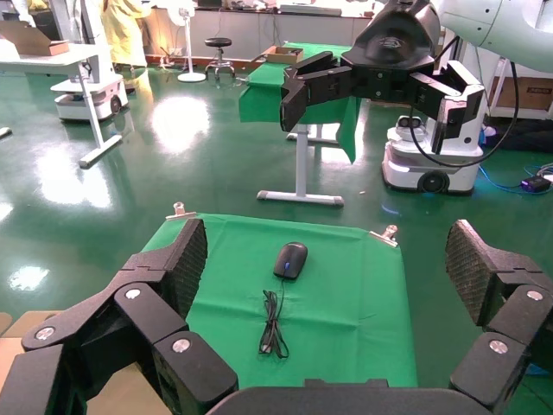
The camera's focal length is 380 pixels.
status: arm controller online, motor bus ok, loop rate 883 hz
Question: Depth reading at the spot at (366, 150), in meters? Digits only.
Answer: 3.01

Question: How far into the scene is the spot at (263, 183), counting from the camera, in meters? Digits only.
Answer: 2.63

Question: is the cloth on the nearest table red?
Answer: no, it's green.

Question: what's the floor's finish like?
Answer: glossy green with bright reflections

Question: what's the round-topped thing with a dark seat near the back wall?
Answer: stool

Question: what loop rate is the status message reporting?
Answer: 883 hz

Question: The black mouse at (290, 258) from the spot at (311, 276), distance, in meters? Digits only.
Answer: 0.06

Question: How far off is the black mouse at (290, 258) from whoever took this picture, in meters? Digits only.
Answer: 0.79

